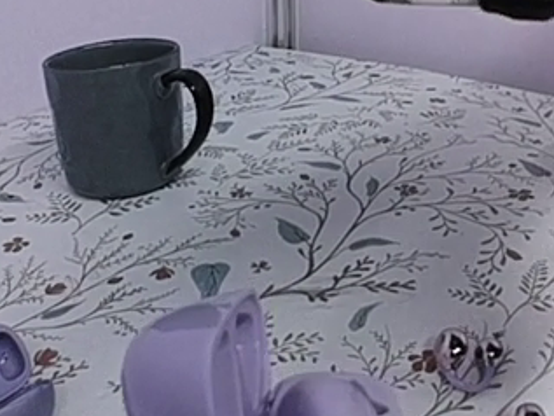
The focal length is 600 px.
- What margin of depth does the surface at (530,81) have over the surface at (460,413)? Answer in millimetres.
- Roughly 421 mm farther from the camera.
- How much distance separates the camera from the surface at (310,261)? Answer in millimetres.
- 304 mm, roughly.
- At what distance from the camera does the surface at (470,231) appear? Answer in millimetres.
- Around 323 mm.
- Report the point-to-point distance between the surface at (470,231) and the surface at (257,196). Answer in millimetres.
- It's about 132 mm.
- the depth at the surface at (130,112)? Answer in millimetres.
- Its depth is about 345 mm.
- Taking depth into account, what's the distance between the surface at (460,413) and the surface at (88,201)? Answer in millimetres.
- Looks like 266 mm.
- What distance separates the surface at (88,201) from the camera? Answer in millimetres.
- Maybe 373 mm.
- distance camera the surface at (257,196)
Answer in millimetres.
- It's about 372 mm away.
